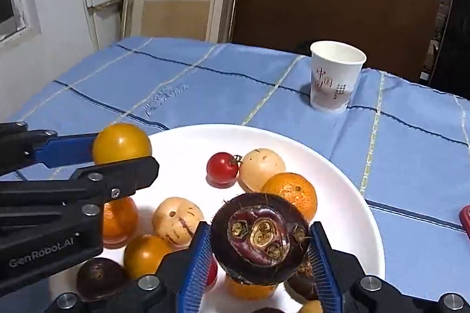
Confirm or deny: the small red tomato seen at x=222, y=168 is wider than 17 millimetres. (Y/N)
Y
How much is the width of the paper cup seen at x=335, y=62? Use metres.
0.059 metres
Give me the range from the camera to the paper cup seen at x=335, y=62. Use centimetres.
Its depth is about 31.5 centimetres.
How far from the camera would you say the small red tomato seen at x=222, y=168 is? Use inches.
Looks like 9.8 inches.
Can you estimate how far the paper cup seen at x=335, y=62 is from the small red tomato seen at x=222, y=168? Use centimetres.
~18.3 centimetres
